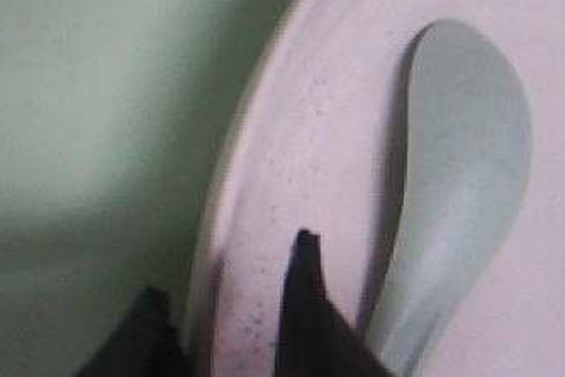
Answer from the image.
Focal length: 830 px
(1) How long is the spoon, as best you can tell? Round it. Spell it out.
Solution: three inches
